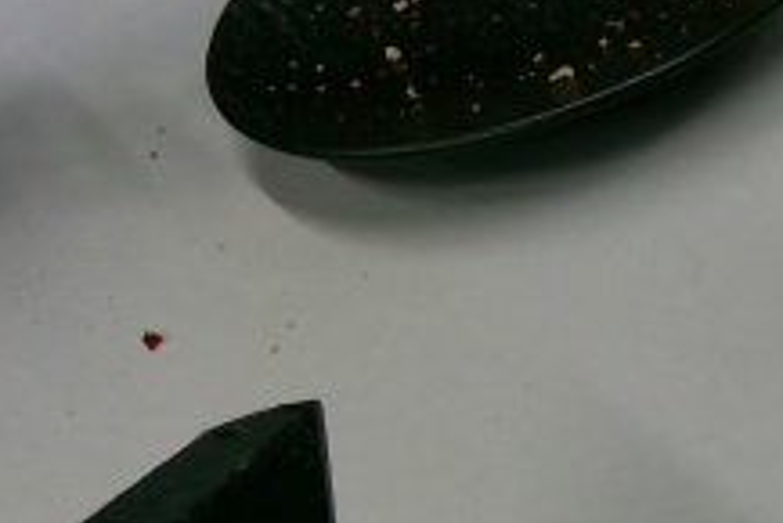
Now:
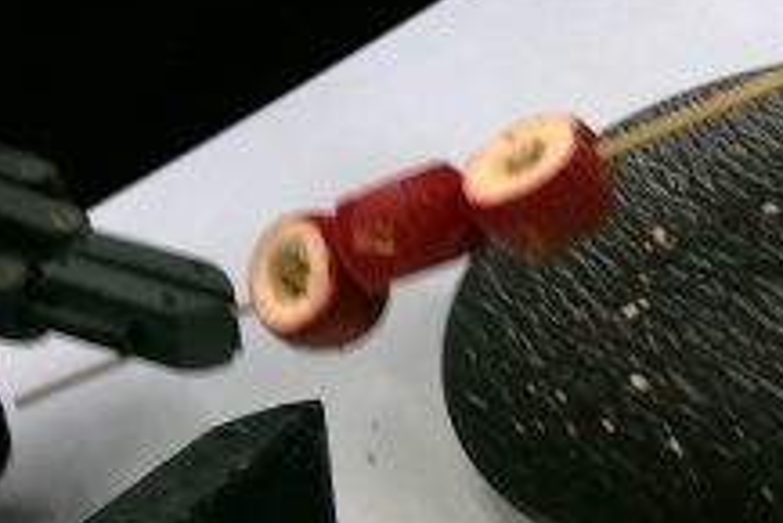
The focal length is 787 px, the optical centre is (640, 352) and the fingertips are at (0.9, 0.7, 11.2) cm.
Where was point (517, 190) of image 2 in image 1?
out of view
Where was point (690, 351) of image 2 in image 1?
[446, 30]
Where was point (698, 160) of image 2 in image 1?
out of view
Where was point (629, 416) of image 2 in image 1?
[377, 77]
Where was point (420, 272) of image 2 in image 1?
out of view
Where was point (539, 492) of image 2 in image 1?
[274, 125]
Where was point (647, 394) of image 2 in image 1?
[398, 62]
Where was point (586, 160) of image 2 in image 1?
out of view
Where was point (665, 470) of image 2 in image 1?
[395, 106]
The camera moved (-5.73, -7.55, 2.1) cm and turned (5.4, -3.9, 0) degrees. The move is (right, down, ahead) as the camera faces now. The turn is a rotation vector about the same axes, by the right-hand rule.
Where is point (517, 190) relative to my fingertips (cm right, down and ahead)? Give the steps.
Match in image 1: out of view, so can't triangulate
Estimated depth ≈ 14.6 cm
Right of the camera = (x - centre x) · depth / focal length = (517 - 640) · 14.6 / 787 = -2.3 cm
Down from the camera = (y - centre y) · depth / focal length = (190 - 352) · 14.6 / 787 = -3.0 cm
From the fingertips = (right, down, depth) - fingertips = (-2.3, -3.0, 14.6) - (0.9, 0.7, 11.2) = (-3.2, -3.7, 3.4) cm
Would the fingertips close on that exact spot? no
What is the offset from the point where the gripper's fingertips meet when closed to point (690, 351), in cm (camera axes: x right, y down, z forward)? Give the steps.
Match in image 1: (446, 30)
Lens distortion: small
Corrected for the turn = (446, 30) rotated by (-5.4, 3.9, 0) degrees = (507, 117)
Parallax in y = 117 - 351 = -234 px
Pixels from centre = 117 - 352 = -235 px
Depth = (focal length · move down - pixels from centre · move ahead) / parallax = (787 · (-7.55) - (-235) · 2.1) / (-234) = (-5941.85 - (-493.5)) / (-234) = -5448.35 / (-234) = 23.3 cm
Right of the camera = (x - centre x) · depth / focal length = (690 - 640) · 23.3 / 787 = 1.5 cm
Down from the camera = (y - centre y) · depth / focal length = (351 - 352) · 23.3 / 787 = 0.0 cm
From the fingertips = (right, down, depth) - fingertips = (1.5, 0.0, 23.3) - (0.9, 0.7, 11.2) = (0.6, -0.7, 12.1) cm
Would the fingertips close on that exact spot? no
